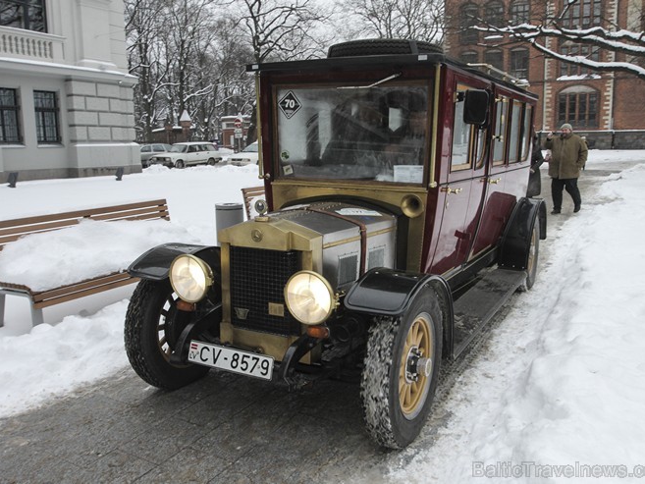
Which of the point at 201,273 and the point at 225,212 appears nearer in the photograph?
the point at 201,273

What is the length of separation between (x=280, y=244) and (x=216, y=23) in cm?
4312

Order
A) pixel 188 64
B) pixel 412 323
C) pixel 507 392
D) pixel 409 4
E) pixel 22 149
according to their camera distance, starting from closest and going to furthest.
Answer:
pixel 412 323 < pixel 507 392 < pixel 22 149 < pixel 409 4 < pixel 188 64

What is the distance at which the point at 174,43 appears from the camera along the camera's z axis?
46.1 m

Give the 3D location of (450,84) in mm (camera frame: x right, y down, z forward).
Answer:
(895, -1101, 4032)

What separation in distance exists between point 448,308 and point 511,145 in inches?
118

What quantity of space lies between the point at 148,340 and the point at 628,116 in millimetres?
47254

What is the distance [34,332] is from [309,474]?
10.2 feet

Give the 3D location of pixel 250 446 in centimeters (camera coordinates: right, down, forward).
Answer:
(-42, 120, 340)

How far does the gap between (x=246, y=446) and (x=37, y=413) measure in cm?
153

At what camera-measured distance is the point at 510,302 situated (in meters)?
6.23

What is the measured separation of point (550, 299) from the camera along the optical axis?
618 cm

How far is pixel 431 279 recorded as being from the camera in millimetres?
3484

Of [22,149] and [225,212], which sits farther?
[22,149]

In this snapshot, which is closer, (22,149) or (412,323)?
(412,323)

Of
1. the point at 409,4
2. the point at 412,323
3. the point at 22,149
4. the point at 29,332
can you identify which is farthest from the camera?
the point at 409,4

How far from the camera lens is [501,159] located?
223 inches

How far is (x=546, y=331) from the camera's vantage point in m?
4.91

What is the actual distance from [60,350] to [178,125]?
43.3 meters

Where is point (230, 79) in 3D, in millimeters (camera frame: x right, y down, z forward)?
(-7877, -13918, 49355)

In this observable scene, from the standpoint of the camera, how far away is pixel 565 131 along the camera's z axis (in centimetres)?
1208

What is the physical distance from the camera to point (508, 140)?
5855 millimetres

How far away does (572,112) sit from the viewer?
45.4 m
